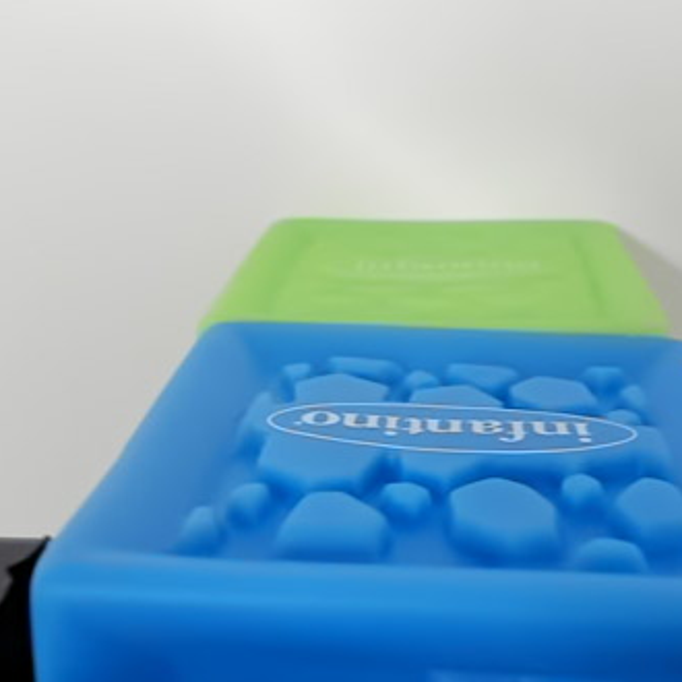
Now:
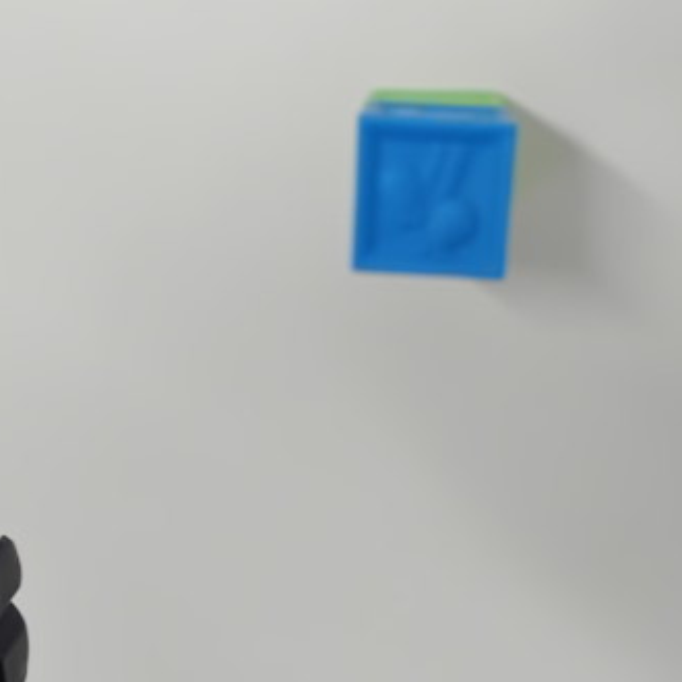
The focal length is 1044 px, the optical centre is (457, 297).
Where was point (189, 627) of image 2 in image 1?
out of view
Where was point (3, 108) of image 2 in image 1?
out of view
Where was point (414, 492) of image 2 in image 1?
out of view
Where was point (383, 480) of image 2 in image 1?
out of view
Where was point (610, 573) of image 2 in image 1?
out of view
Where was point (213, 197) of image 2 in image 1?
out of view
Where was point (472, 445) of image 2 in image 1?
out of view
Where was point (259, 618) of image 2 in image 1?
out of view
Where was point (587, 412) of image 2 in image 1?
out of view
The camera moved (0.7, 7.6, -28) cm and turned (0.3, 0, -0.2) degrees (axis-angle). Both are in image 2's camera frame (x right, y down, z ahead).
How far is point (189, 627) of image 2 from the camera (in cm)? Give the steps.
Match in image 1: out of view, so can't triangulate
Depth by eye ≈ 50.8 cm
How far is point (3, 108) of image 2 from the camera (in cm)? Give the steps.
Match in image 1: out of view, so can't triangulate
Depth by eye ≈ 44.0 cm
